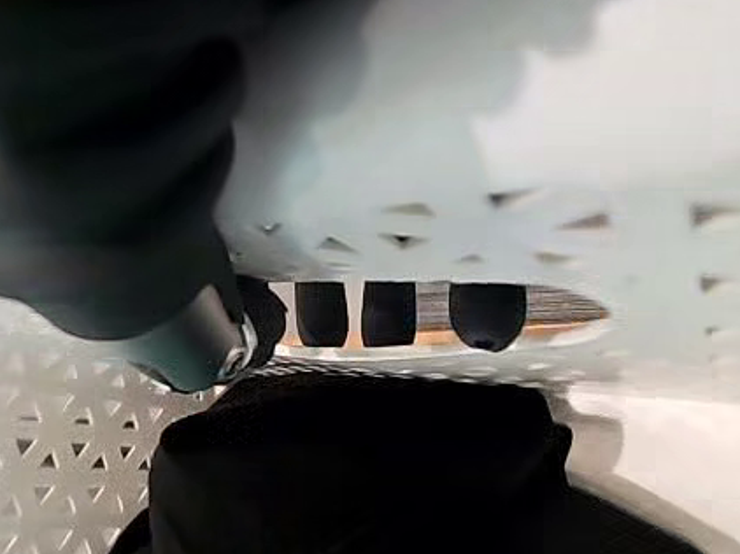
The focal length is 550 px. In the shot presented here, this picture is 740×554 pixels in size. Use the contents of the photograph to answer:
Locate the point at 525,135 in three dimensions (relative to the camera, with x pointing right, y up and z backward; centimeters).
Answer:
(1.5, 1.3, -5.5)

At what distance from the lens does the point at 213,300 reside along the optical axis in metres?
0.087

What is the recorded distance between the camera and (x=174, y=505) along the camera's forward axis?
6.42 inches

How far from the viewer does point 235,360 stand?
0.334 feet

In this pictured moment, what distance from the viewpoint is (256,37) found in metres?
0.058

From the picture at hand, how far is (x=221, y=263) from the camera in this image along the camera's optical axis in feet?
0.281

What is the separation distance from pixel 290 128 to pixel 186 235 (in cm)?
2.1

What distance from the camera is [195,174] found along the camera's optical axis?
0.067m

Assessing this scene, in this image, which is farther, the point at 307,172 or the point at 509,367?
the point at 509,367

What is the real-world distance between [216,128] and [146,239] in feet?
0.053

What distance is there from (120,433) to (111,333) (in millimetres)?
146

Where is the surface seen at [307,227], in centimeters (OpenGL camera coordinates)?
(-0.9, 0.7, -7.9)

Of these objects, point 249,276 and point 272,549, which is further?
point 272,549

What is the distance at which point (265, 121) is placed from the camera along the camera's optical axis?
6.5 centimetres

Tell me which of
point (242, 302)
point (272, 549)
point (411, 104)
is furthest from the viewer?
point (272, 549)

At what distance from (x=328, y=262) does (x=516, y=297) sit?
4.1cm

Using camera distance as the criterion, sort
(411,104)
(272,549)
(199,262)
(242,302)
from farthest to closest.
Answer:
(272,549), (242,302), (199,262), (411,104)

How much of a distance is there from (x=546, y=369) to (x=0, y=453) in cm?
17.1

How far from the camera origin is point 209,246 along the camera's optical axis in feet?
0.260

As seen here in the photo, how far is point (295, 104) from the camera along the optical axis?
2.44 inches

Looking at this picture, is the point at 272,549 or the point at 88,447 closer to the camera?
the point at 272,549

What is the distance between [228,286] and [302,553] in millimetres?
98

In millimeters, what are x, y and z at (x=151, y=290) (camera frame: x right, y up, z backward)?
(-30, -2, -75)
